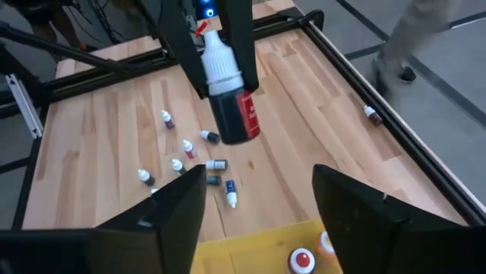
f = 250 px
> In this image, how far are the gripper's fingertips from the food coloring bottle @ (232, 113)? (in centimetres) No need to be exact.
3 centimetres
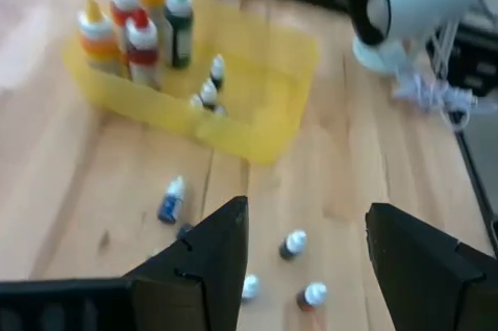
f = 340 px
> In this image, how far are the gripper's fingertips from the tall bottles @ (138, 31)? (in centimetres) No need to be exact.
30 centimetres
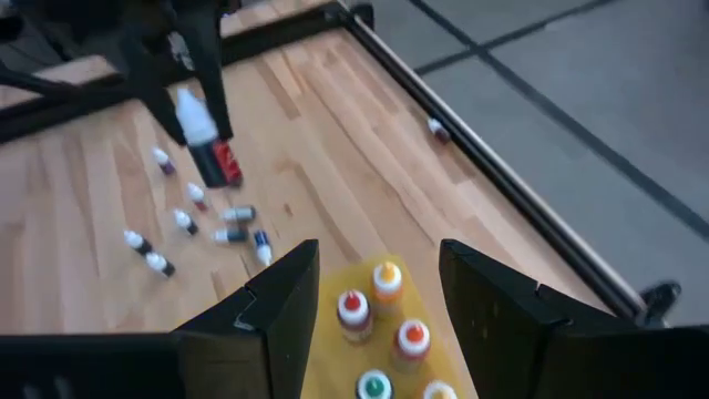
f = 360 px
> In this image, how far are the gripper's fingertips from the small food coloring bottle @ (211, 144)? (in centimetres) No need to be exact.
11 centimetres
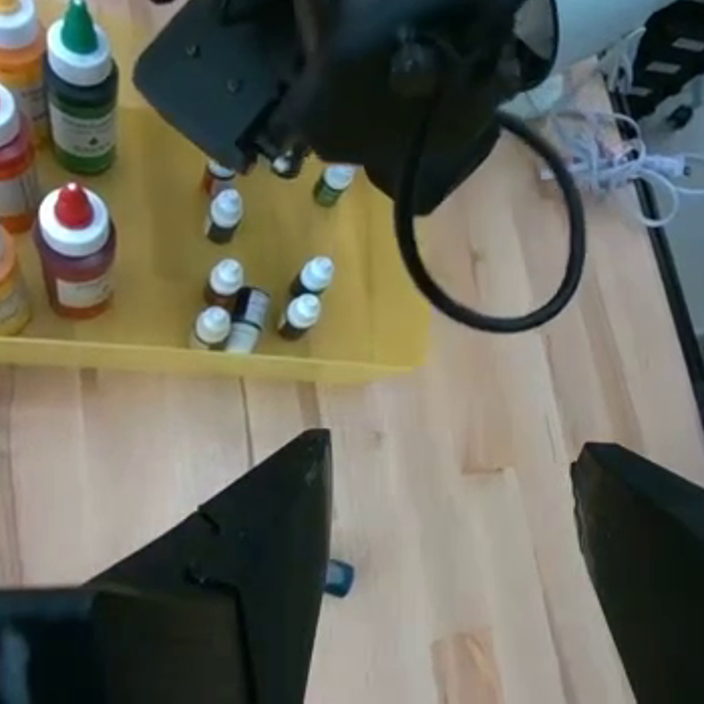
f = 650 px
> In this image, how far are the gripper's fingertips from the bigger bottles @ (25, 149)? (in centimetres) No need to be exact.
29 centimetres
